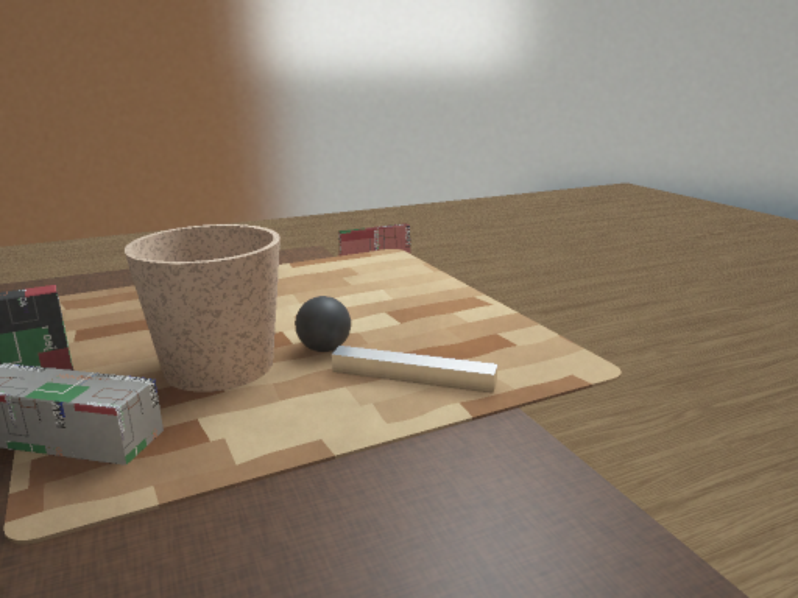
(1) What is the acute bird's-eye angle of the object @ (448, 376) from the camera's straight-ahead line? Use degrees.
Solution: 72
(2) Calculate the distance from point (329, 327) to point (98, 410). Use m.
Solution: 0.159
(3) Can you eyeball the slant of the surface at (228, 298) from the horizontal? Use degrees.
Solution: 83
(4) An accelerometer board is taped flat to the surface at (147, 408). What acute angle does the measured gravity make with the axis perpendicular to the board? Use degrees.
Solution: 90
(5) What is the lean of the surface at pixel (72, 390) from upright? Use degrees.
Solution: 90
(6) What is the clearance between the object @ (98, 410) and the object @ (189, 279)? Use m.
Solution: 0.042
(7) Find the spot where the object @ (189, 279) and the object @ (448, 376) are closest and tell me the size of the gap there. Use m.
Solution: 0.041
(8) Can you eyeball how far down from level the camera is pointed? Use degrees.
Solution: 20
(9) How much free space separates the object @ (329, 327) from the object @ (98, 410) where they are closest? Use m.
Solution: 0.114
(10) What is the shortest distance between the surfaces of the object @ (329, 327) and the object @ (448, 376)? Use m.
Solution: 0.007
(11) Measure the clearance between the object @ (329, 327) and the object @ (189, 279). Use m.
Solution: 0.015
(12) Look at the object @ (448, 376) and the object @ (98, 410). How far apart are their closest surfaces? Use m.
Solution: 0.114
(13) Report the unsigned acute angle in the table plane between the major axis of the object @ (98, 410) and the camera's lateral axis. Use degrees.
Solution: 13
